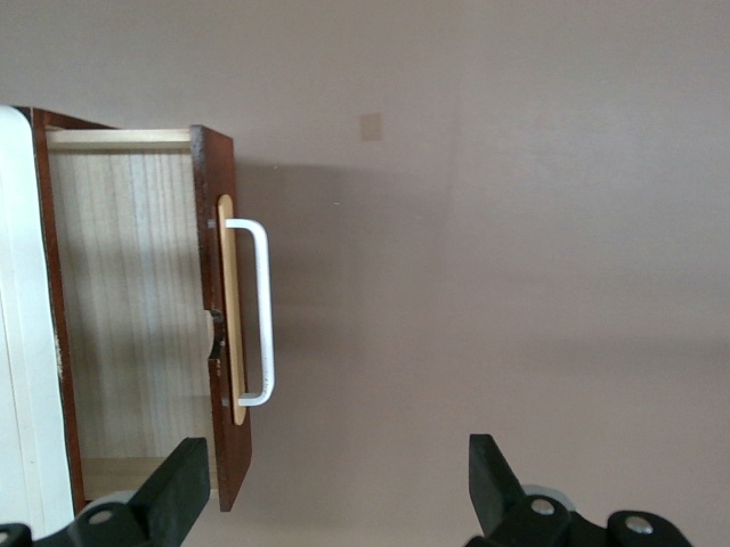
(1) Must the jaws be moved left so they line up with the white handle?
Solution: yes
(2) Ignoring left-right and up-down, how far ahead of the fingers along the approach axis is the white handle (centimetres)? No need to be exact.
Solution: approximately 23 cm
